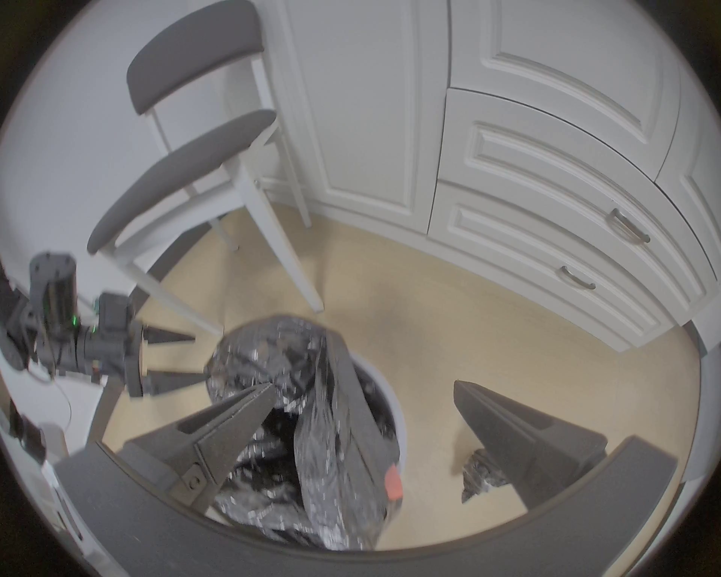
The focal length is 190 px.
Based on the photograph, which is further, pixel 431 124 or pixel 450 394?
pixel 450 394

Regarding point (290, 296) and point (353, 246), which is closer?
point (290, 296)

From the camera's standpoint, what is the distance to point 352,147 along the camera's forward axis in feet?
1.38

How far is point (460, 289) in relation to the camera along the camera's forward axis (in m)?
0.52

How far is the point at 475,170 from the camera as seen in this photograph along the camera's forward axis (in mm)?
305

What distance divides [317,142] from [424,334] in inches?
23.14

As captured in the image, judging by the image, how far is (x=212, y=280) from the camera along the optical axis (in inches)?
25.41

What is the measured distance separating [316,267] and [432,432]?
54.6 cm

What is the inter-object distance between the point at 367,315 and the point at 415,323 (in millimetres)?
125

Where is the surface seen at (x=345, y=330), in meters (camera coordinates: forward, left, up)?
(0.491, 0.038, -0.106)

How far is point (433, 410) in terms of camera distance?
1.204 feet

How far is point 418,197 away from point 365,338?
37.1 cm

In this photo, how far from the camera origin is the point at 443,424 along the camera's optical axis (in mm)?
348

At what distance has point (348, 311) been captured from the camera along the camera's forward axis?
1.704 ft

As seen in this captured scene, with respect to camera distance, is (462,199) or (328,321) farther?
(328,321)

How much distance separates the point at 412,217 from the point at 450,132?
0.814 ft

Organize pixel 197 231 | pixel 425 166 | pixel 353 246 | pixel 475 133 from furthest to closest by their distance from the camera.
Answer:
pixel 197 231 > pixel 353 246 > pixel 425 166 > pixel 475 133

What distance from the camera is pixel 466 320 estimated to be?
0.47 metres

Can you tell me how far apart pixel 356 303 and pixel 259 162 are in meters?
0.70

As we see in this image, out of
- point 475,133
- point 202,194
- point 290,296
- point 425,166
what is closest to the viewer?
point 202,194

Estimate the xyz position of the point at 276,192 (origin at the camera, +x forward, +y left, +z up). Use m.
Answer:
(0.788, 0.378, 0.438)

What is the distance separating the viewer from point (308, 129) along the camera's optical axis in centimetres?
42.9

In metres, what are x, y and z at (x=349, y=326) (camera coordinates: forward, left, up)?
(0.497, 0.027, -0.095)
